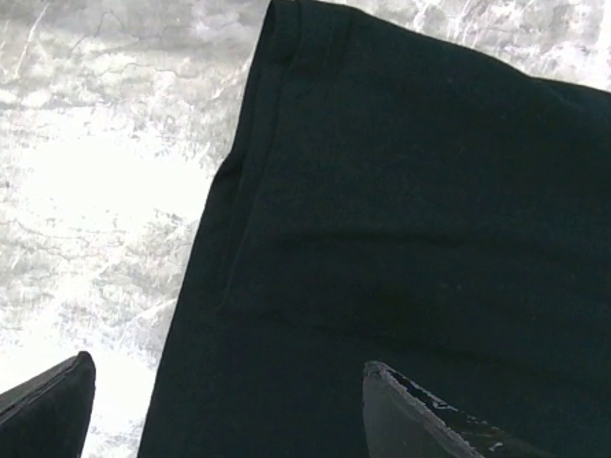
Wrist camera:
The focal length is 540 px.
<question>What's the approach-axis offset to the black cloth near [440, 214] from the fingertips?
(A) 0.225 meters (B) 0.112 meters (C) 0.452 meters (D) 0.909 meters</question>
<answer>B</answer>
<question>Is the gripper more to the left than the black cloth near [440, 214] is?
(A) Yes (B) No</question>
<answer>A</answer>
